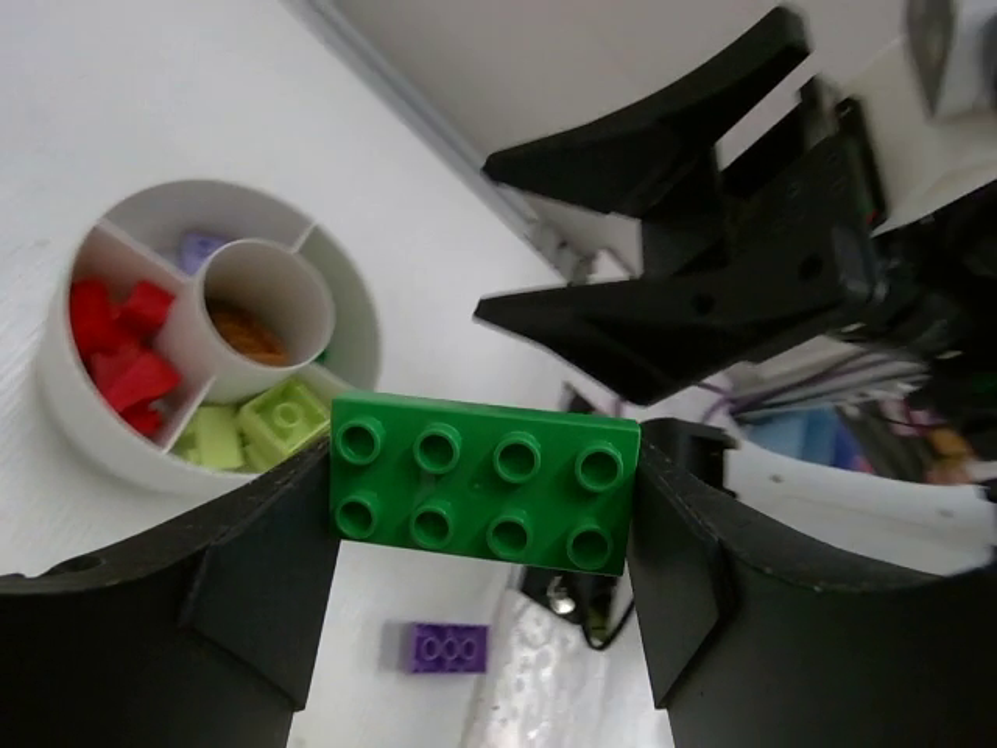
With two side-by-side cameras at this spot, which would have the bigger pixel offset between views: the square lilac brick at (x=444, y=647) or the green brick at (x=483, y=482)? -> The green brick
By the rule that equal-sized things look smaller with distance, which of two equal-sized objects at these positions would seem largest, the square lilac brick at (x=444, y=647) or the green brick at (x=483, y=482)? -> The green brick
